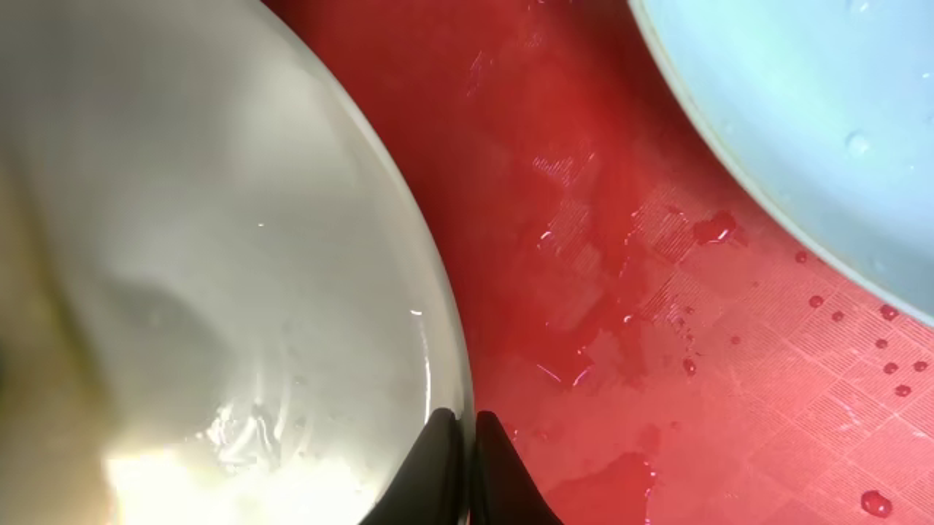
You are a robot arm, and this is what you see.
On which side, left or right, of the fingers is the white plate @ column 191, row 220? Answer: left
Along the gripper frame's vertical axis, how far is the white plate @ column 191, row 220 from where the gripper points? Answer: 3.5 centimeters up
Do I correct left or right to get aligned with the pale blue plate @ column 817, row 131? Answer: right
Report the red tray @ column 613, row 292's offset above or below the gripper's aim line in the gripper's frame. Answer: 2.5 centimeters up
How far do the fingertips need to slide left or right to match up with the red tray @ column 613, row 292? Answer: 3.1 centimeters right
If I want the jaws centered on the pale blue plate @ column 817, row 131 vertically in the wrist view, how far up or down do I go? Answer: 5.9 centimeters up
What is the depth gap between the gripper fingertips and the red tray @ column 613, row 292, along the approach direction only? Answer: 1.3 centimeters
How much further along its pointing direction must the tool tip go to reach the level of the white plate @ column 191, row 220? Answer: 2.9 centimeters
